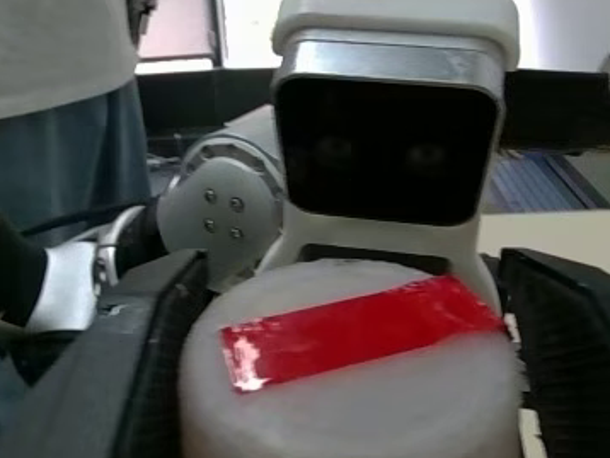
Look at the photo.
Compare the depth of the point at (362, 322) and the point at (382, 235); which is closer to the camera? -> point at (362, 322)
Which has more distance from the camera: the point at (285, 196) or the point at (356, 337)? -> point at (285, 196)
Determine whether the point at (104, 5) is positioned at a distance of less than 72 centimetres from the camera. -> no
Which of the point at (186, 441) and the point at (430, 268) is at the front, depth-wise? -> point at (186, 441)
